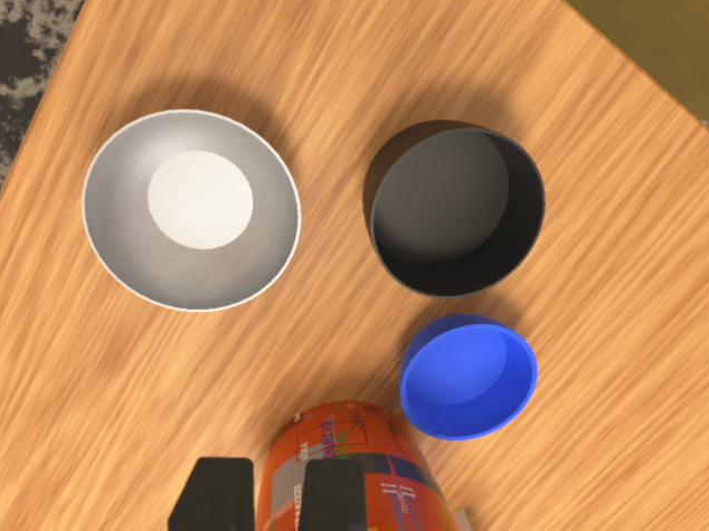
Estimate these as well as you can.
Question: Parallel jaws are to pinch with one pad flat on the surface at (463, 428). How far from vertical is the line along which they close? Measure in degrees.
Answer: Around 82 deg

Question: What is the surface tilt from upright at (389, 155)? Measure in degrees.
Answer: Around 2 deg

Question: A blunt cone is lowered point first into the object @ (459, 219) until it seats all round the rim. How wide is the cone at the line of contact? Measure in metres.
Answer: Around 0.074 m

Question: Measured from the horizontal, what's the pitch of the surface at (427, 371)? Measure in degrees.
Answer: Around 0 deg

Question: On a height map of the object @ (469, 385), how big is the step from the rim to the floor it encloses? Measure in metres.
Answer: Around 0.021 m

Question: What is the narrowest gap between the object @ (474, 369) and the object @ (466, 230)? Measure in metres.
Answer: Around 0.024 m

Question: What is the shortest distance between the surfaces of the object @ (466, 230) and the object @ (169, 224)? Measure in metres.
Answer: Around 0.029 m

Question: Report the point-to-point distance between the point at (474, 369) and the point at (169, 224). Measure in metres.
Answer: Around 0.183 m

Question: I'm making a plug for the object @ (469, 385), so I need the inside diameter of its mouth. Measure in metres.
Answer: Around 0.069 m

